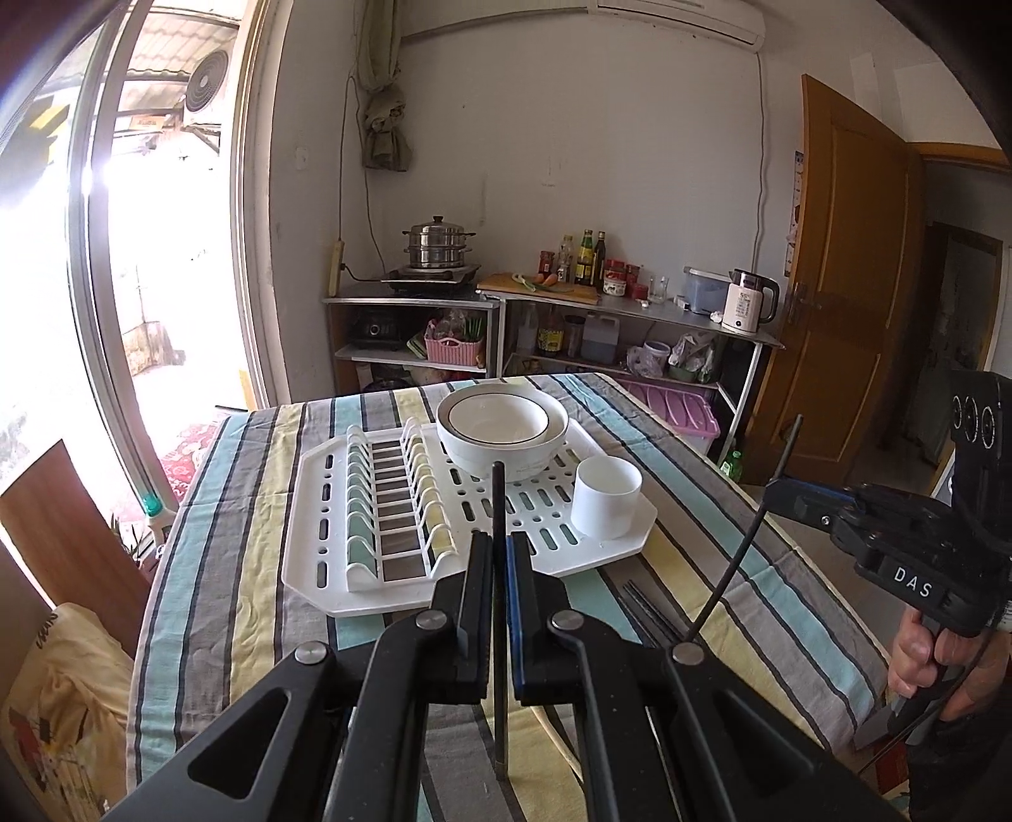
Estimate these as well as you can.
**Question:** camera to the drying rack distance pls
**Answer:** 30.5 cm

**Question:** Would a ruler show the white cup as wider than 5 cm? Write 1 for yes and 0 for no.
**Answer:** 1

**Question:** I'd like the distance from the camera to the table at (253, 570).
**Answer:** 32.6 cm

